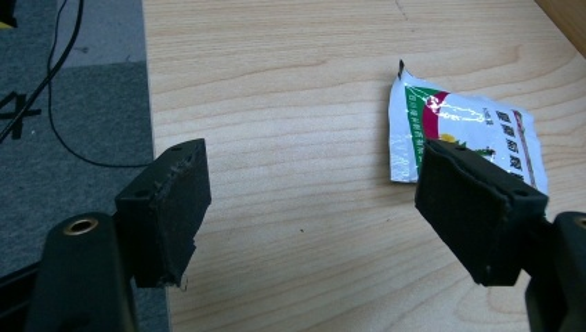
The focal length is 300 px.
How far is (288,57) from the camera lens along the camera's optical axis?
6.26 inches

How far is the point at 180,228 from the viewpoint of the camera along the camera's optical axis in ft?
0.261

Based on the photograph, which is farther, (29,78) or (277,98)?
(29,78)

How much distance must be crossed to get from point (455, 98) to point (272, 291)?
0.421ft

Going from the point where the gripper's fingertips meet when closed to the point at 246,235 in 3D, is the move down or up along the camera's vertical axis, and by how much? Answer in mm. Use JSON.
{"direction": "down", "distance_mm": 25}

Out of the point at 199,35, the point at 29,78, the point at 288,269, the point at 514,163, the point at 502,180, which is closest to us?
the point at 502,180

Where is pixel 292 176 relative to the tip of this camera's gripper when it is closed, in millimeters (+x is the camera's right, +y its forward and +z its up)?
(-10, 18, -2)

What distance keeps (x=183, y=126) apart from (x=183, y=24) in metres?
0.065

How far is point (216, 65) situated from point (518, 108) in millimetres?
167

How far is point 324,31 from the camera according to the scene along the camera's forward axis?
17.2 cm

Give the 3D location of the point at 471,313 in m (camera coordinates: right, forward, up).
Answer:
(0.069, 0.116, -0.057)

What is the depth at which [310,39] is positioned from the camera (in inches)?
6.60

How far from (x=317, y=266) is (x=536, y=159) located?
0.122 metres

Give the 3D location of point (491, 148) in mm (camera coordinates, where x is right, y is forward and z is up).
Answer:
(91, 137, 8)

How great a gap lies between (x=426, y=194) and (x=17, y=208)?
94.3cm

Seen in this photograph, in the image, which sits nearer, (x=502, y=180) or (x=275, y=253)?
(x=502, y=180)

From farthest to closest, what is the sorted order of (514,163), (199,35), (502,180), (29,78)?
(29,78)
(199,35)
(514,163)
(502,180)

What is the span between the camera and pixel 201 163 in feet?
0.313

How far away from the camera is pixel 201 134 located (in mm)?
132

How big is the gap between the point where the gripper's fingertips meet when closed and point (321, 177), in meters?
0.020

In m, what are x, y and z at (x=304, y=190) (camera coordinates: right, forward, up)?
(0.005, 0.128, -0.010)

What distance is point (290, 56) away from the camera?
160mm

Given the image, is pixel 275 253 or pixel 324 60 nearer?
pixel 275 253

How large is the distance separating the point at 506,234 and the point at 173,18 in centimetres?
17.4

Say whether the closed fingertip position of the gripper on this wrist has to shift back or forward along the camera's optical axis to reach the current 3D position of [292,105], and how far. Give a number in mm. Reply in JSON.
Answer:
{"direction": "forward", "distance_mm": 34}

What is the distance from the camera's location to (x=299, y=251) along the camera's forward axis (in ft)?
0.381

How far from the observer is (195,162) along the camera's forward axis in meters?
0.091
